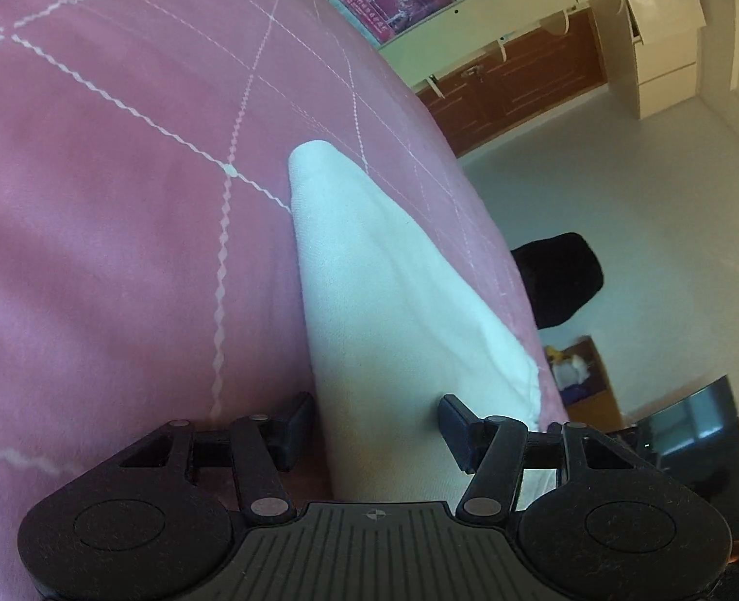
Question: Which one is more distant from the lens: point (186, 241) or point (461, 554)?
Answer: point (186, 241)

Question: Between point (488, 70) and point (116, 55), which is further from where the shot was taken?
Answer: point (488, 70)

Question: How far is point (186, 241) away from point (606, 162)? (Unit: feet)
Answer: roughly 10 ft

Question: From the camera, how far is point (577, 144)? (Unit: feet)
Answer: roughly 8 ft

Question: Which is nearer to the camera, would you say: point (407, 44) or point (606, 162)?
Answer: point (407, 44)

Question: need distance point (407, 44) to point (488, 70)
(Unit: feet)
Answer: roughly 3 ft

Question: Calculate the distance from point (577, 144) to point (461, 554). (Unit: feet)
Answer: roughly 10 ft

